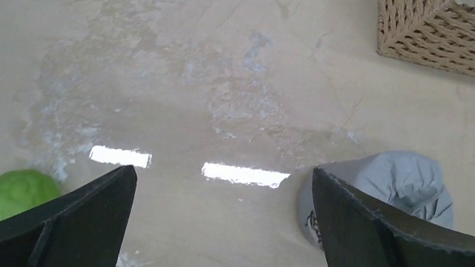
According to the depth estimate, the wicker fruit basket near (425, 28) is 37.2 centimetres from the camera.
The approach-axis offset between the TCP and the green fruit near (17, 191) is 5.0 centimetres.
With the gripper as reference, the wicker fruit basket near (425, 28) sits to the right.
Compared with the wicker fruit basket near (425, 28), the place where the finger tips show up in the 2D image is lower.
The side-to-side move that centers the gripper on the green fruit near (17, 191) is 17.4 centimetres left.
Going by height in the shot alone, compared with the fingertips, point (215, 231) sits lower.
